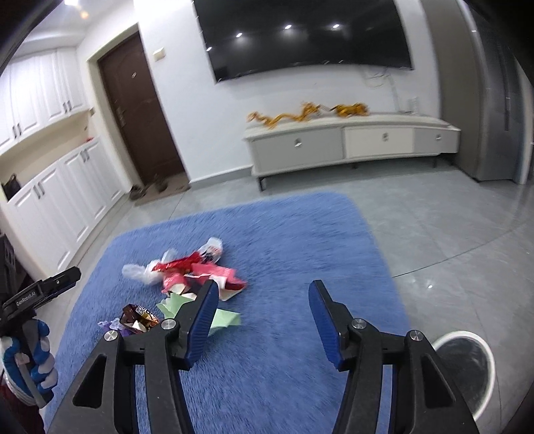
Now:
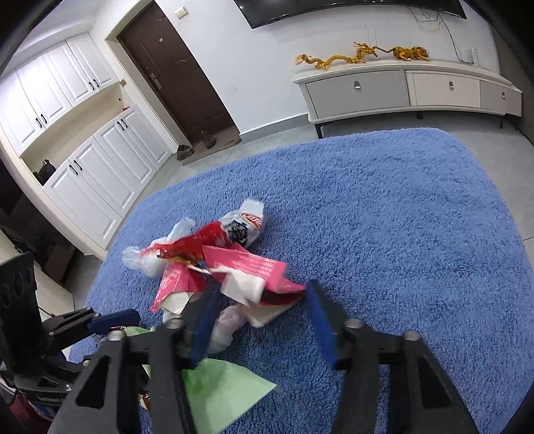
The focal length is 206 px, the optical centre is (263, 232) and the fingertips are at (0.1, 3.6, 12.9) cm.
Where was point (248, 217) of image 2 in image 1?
[213, 248]
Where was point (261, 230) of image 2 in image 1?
[220, 255]
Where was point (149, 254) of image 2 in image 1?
[150, 269]
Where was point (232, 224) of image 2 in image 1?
[205, 253]
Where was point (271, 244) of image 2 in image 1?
[224, 263]
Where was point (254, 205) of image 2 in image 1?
[215, 242]
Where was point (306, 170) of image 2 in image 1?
[244, 222]
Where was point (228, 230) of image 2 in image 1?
[203, 256]
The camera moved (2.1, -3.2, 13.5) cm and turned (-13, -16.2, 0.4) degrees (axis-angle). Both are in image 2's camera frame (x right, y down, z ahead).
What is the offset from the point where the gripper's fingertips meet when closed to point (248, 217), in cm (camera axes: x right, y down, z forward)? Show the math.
Same point in image 1: (213, 248)
Lens distortion: too large to triangulate
Depth ≈ 15.4 cm
Right of the camera = (x − centre x) × depth / focal length = (248 − 263) × 15.4 / 206 = -1.1 cm
Down from the camera = (y − centre y) × depth / focal length = (217 − 232) × 15.4 / 206 = -1.1 cm
From the fingertips = (right, down, depth) − fingertips = (-1.1, -1.1, 15.4) − (0.1, 3.6, 12.9) = (-1.2, -4.7, 2.5) cm
Would closing now pinch that exact spot? no
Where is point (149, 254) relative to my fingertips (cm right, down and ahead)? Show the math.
Same point in image 1: (150, 269)
Lens distortion: too large to triangulate
Depth ≈ 16.9 cm
Right of the camera ≈ -10.6 cm
Down from the camera ≈ 2.0 cm
From the fingertips = (right, down, depth) − fingertips = (-10.6, 2.0, 16.9) − (0.1, 3.6, 12.9) = (-10.7, -1.6, 4.0) cm
Would closing now pinch that exact spot? no
